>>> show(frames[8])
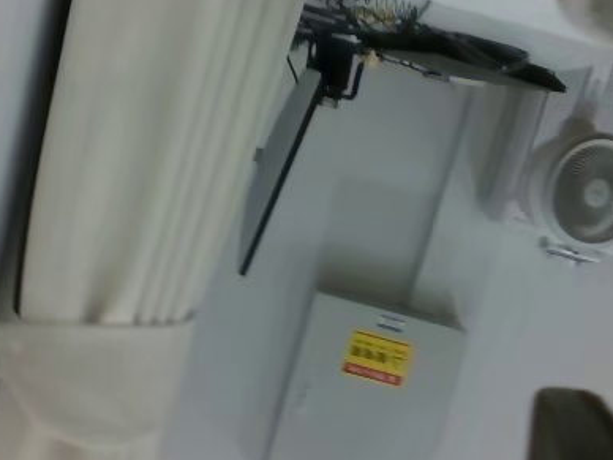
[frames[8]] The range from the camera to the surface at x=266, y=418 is 3.8 m.
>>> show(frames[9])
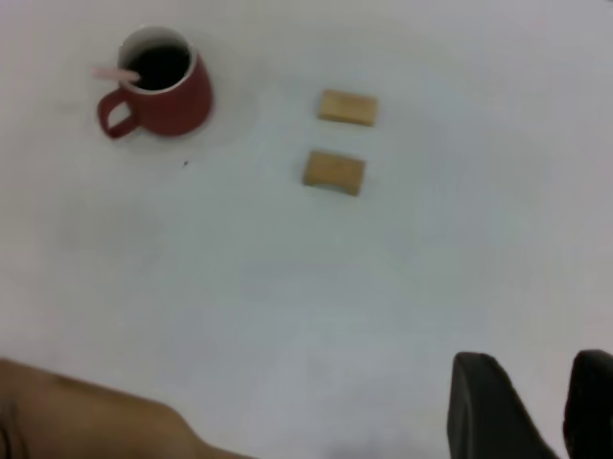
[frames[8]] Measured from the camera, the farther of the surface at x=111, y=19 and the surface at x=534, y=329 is the surface at x=534, y=329.
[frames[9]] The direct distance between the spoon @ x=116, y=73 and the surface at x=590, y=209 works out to 0.5 m.
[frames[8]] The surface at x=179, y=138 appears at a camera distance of 0.8 m.
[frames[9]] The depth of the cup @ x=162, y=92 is 0.6 m.
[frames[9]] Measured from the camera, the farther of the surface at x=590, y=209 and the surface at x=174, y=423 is the surface at x=590, y=209.
